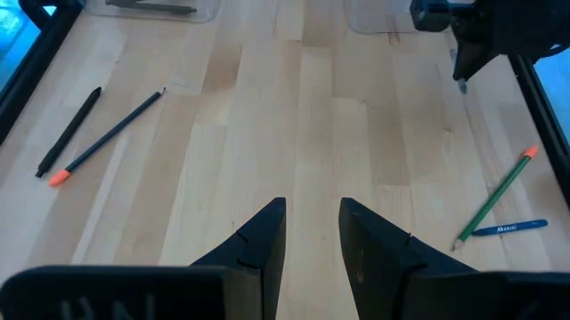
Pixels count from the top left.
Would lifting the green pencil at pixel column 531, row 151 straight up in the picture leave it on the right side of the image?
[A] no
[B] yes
[B]
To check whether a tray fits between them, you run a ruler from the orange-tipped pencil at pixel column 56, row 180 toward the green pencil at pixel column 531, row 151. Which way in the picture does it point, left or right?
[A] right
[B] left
[A]
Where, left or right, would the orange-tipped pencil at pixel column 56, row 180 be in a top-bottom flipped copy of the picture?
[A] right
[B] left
[B]
